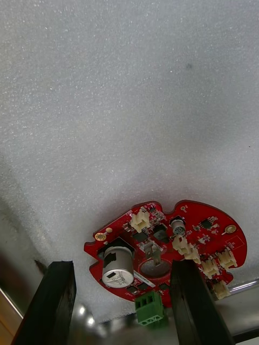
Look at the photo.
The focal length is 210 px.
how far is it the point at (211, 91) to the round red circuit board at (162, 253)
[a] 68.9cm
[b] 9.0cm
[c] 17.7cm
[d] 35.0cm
b
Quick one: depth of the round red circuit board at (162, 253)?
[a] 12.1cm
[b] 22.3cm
a
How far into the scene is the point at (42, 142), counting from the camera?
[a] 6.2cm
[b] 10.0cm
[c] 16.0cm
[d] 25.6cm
b
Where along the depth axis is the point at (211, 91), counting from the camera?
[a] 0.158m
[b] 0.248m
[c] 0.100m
c
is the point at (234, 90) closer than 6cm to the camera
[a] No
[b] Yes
a
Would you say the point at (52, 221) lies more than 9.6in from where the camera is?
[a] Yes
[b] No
b
